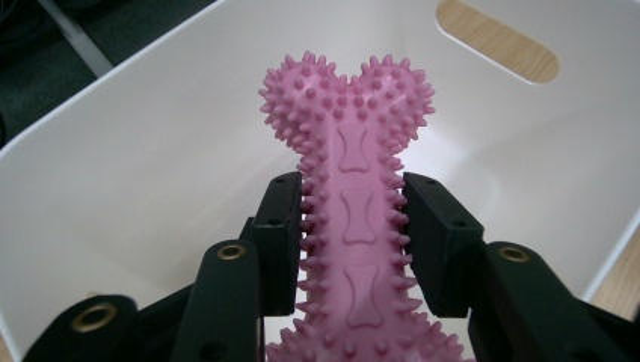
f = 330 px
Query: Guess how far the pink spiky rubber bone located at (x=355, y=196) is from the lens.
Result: 9.1 centimeters
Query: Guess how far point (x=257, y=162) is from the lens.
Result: 25.7 centimeters
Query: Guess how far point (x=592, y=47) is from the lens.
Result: 16.2 centimeters
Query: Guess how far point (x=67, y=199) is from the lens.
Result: 15.4 centimeters
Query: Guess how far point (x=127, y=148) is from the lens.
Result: 16.7 centimeters
